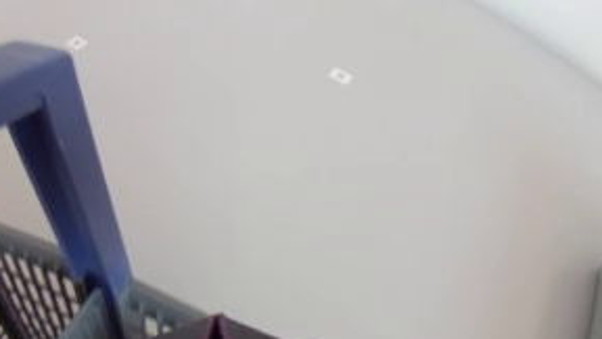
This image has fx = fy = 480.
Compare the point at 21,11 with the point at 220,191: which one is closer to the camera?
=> The point at 220,191.
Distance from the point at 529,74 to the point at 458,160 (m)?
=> 0.200 m.
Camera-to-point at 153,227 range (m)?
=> 0.290 m.
